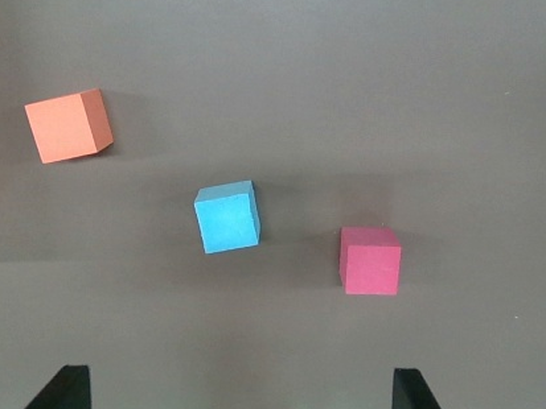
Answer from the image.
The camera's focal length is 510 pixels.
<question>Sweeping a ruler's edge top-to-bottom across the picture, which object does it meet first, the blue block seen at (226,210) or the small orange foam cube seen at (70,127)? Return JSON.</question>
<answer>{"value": "the small orange foam cube"}</answer>
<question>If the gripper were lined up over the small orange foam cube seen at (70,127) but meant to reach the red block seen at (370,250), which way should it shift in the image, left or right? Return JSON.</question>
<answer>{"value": "right"}</answer>
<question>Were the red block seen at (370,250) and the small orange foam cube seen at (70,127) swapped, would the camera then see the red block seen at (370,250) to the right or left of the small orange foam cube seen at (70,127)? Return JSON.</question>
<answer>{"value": "left"}</answer>
